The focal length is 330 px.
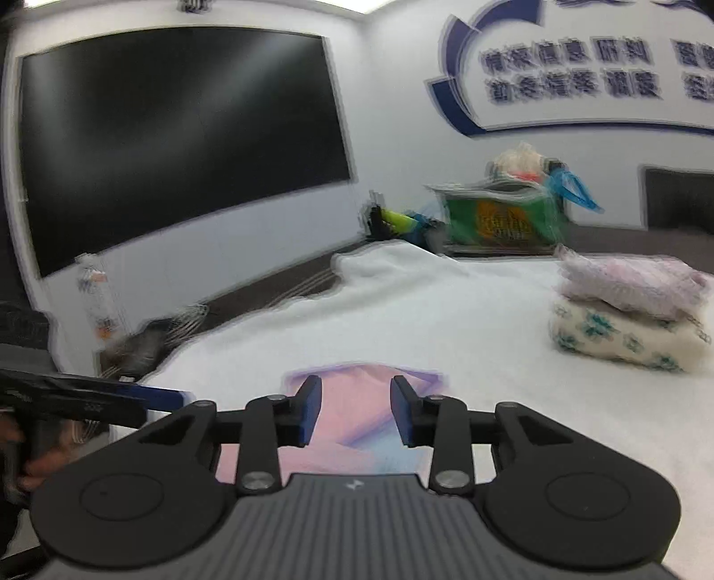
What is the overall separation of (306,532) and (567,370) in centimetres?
31.6

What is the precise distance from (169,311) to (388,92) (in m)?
2.655

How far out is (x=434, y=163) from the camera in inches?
107.69

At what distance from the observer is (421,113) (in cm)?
260.4

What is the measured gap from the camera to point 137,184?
1547 mm

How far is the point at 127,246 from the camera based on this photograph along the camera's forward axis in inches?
61.97

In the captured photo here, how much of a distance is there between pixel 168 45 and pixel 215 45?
35.9 centimetres

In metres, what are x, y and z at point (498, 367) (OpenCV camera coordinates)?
(0.142, 0.065, 0.309)

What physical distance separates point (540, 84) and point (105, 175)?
2.971m

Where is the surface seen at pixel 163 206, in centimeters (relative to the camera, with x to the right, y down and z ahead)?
(-113.9, -57.1, 168.9)

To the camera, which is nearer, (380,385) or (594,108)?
(380,385)

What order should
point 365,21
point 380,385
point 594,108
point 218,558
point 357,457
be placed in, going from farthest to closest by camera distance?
point 365,21
point 594,108
point 380,385
point 357,457
point 218,558

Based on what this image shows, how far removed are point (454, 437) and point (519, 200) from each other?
0.653m

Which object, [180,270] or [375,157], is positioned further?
[375,157]

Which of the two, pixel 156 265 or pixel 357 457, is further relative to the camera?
pixel 156 265

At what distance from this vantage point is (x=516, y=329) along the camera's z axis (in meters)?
0.368

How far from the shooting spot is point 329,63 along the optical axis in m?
2.335

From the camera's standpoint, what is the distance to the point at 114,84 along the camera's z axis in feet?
4.209

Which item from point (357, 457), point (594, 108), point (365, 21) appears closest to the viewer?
point (357, 457)

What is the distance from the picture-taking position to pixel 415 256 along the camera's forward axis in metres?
0.634

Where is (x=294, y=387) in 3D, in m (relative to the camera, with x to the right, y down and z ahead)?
(-0.067, 0.091, 0.349)

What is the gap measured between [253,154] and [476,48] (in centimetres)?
197.3

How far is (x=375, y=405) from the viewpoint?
0.971 feet
